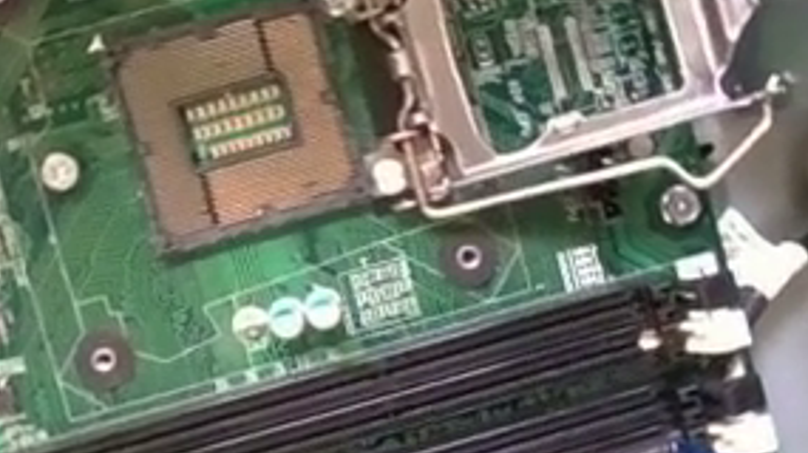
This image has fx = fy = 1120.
Could you tell me the width of the processor socket in cm? Digits only.

3.9

